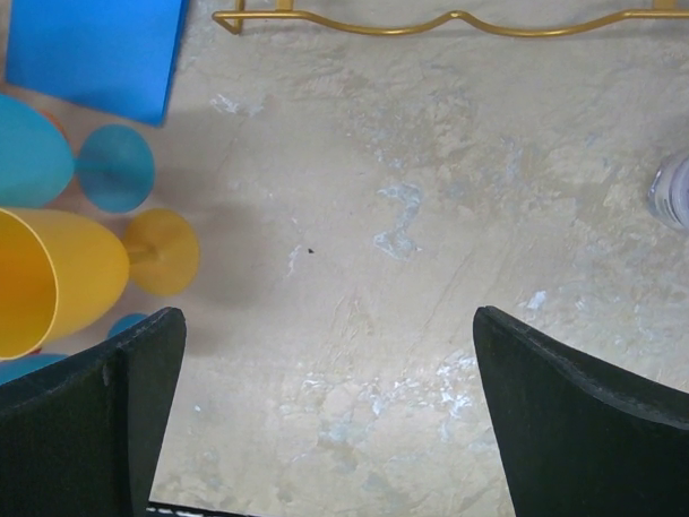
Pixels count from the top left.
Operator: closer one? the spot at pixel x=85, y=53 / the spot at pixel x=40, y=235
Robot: The spot at pixel x=40, y=235.
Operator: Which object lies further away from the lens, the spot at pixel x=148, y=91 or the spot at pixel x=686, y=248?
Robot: The spot at pixel x=148, y=91.
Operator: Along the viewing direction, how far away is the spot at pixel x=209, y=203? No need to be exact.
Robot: 0.40 m.
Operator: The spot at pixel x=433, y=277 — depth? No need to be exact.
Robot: 0.38 m.
